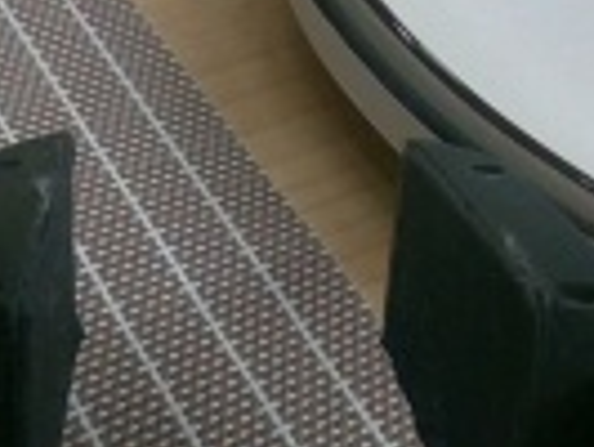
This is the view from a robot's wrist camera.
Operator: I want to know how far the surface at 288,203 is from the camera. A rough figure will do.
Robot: approximately 7 in
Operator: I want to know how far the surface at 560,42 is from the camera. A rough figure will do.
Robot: approximately 8 in
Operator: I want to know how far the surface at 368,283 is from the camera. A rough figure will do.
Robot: approximately 6 in
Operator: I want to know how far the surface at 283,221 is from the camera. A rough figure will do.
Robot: approximately 7 in
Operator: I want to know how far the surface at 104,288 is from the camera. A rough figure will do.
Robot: approximately 6 in
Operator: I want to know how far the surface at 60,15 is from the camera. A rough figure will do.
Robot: approximately 7 in
